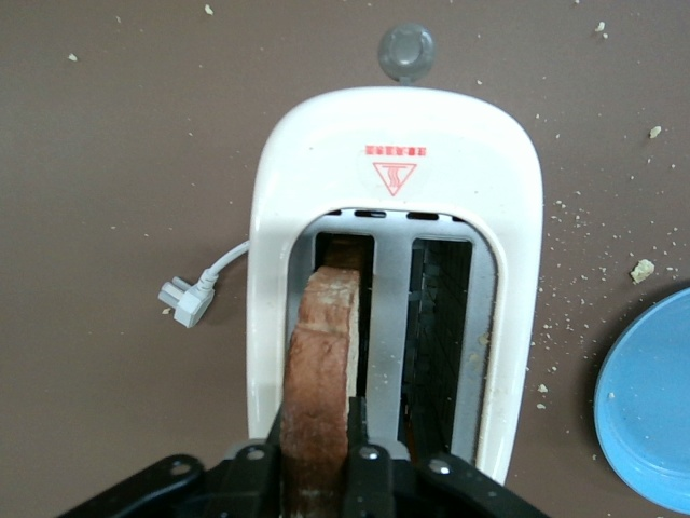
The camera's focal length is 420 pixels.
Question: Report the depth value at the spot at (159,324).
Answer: Roughly 14.2 inches.

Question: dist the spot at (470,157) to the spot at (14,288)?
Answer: About 15.8 inches apart.

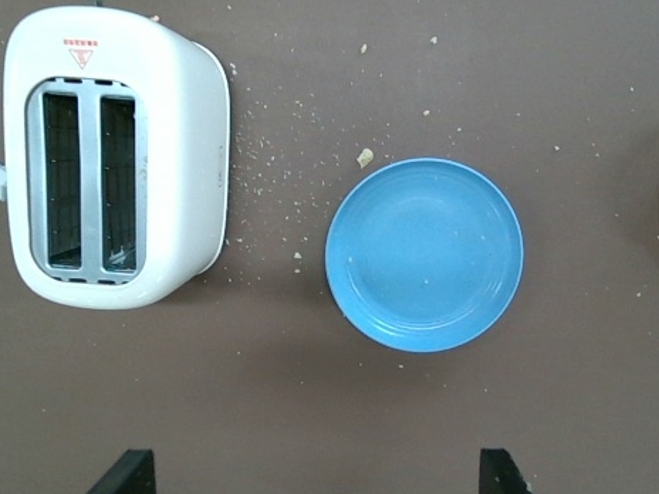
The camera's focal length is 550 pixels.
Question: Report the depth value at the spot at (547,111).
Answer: Roughly 21.2 inches.

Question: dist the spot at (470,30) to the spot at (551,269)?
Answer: About 10.0 inches apart.

